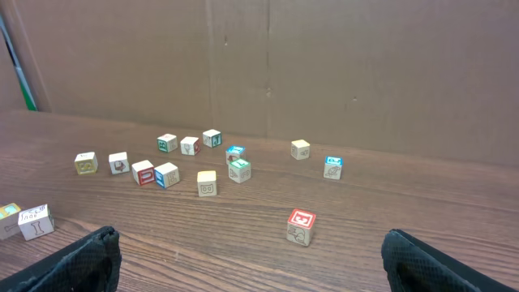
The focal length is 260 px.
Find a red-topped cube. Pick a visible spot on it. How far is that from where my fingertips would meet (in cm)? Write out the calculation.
Where the fingertips would meet: at (256, 241), depth ≈ 9.5 cm
Red-topped cube: at (302, 219), depth ≈ 33.5 cm
Ahead = object depth − fingertip depth = 33.5 − 9.5 = 24.0 cm
Right of the fingertips ≈ 5.7 cm
Down from the fingertips ≈ 6.0 cm
Straight-line distance = √(ahead² + right² + down²) = √(24.0² + 5.7² + 6.0²) = 25.4 cm
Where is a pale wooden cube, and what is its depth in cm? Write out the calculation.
Location: (35, 218)
Edges: (31, 209), (40, 235)
Size in pixels = √((40 − 31)² + (235 − 209)²) = 28 px
Physical size ≈ 3.8 cm
Distance = focal length × physical size ÷ size in pixels = 260 × 3.8 ÷ 28 = 35.3 cm
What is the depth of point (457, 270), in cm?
6.5
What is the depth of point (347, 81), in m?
0.55
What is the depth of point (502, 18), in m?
0.44
